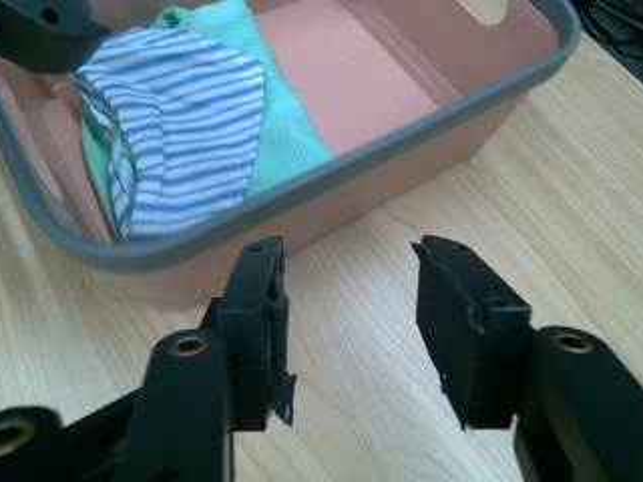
Seen from the camera, of the surface at (127,167) and the surface at (370,161) the further one is the surface at (127,167).
Between the surface at (147,105) and the surface at (471,370), the one closer to the camera is the surface at (471,370).
The Euclidean distance from the surface at (346,217) to the surface at (370,161) measures 0.07 metres.
From the viewpoint of this photo, the surface at (354,404) is 0.21 metres away.
The surface at (471,370) lies at a distance from the surface at (127,167) of about 0.20 metres.
Looking through the camera, the surface at (199,135) is about 0.24 metres away.
